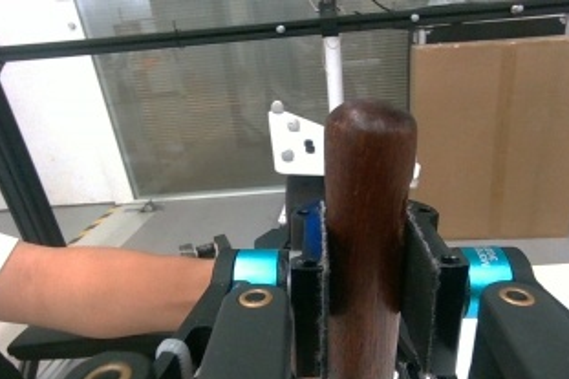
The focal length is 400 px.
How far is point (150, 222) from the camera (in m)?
2.52
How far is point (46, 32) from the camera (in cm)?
238.2
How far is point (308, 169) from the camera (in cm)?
17.0
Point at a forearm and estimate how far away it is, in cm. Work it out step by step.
Location: (92, 292)
Opposite edges: (85, 333), (96, 248)
Span in pixels = √((96 - 85)² + (333 - 248)²) = 86 px
True span ≈ 7.8 cm
Distance from the camera = focal length × true span / span in pixels = 400 × 7.8 / 86 = 36.3 cm
